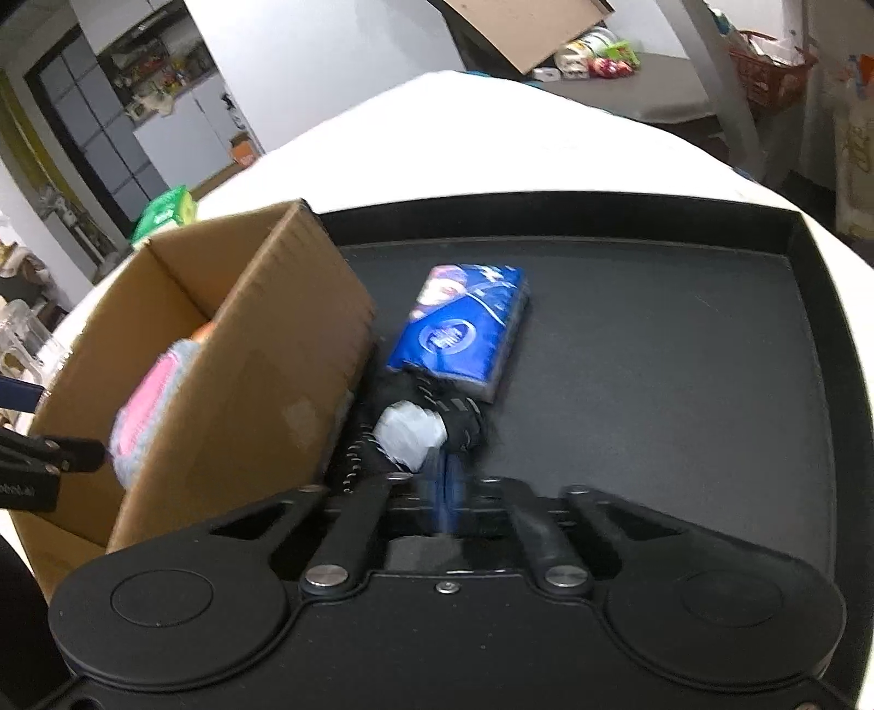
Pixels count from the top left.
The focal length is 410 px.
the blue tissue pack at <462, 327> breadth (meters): 0.049
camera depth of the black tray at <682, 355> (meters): 0.157
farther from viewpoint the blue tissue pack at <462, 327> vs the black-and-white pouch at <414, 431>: blue tissue pack
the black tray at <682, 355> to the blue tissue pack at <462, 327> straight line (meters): 0.099
